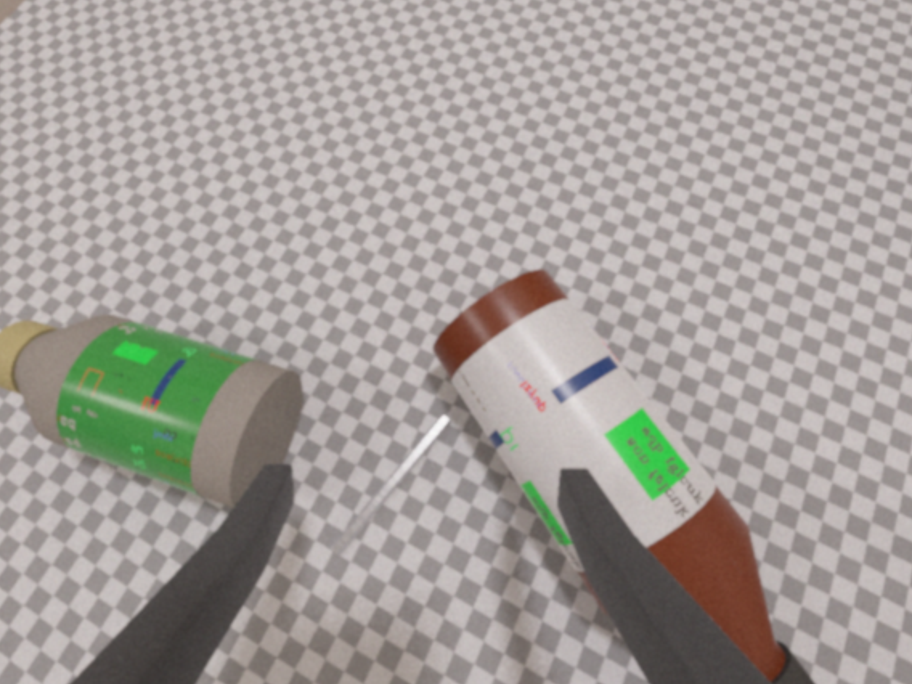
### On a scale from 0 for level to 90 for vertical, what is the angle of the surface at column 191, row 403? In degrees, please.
5

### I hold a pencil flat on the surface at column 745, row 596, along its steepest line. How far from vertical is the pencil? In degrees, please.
58

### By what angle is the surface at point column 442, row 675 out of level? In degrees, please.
0

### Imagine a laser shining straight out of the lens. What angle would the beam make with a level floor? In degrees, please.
72

